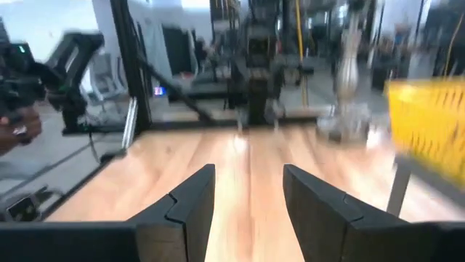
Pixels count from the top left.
lateral correction for the small yellow basket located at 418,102 = right: 13.9 cm
gripper-frame up/down to the small yellow basket = up: 1.3 cm
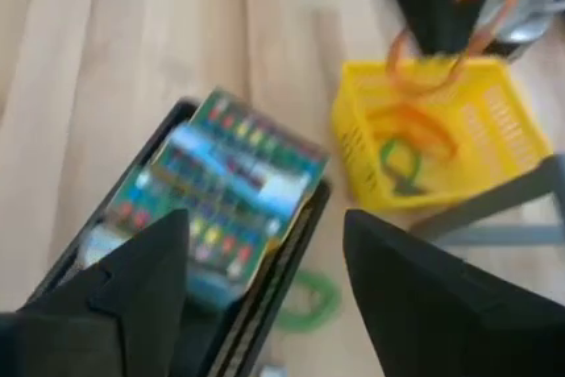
lateral correction for the small yellow basket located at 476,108 = right: 20.1 cm
gripper-frame up/down to the black perforated bin located at 220,339 = down: 14.5 cm
